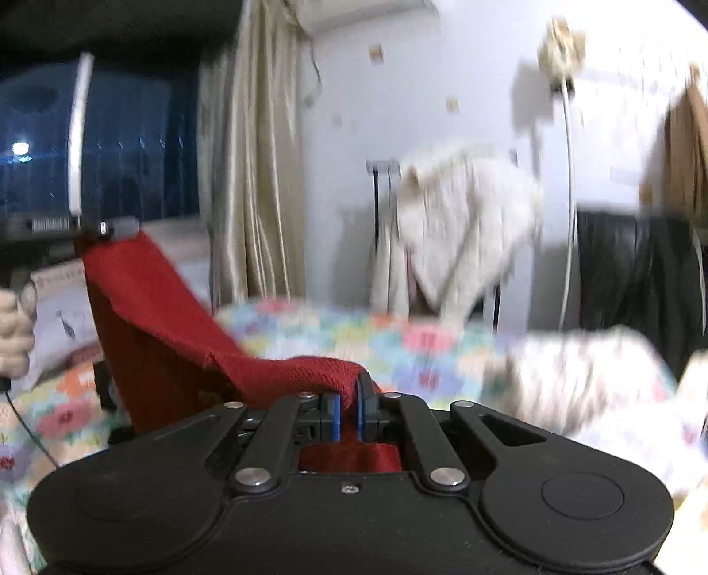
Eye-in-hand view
Can you tell if the spot at (143, 149) is closer to the camera than the spot at (547, 77)?
No.
Depth to the spot at (494, 166), please. Use centimeters. Just the number.
98.4
distance from camera to the spot at (495, 273) (centimeters)? Just the number.
101.1
Find the distance between the spot at (447, 337) and the camera. Use centimeters. Just the number.
88.8
